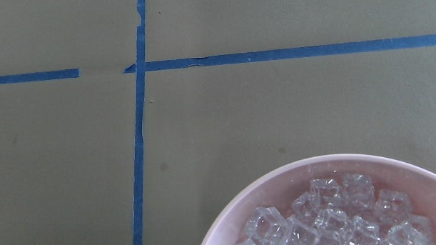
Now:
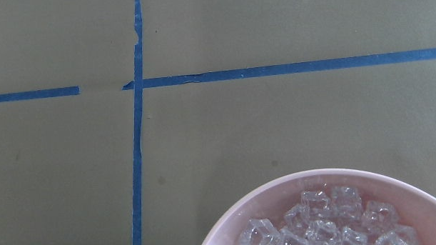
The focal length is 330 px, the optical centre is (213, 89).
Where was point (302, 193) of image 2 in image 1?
[312, 181]
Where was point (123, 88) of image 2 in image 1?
[125, 71]
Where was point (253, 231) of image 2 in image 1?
[260, 220]
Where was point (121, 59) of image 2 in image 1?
[123, 41]
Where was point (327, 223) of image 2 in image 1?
[338, 212]
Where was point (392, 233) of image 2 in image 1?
[406, 223]
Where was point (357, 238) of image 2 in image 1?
[369, 227]
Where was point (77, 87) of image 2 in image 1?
[77, 69]
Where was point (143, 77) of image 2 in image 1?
[146, 60]
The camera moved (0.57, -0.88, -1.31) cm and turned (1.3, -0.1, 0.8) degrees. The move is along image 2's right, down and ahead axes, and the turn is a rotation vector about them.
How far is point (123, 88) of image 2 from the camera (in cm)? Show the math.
In image 1: (125, 71)
Lens distortion: small
Corrected for the turn = (125, 71) rotated by (-1.3, 0.1, -0.8) degrees = (126, 80)
Shift in y = 80 - 88 = -8 px, too small to triangulate
Depth ~ 36.3 cm
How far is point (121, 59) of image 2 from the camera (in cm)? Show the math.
In image 1: (123, 41)
Lens distortion: small
Corrected for the turn = (123, 41) rotated by (-1.3, 0.1, -0.8) degrees = (123, 50)
Shift in y = 50 - 59 = -9 px, too small to triangulate
Depth ~ 37.0 cm
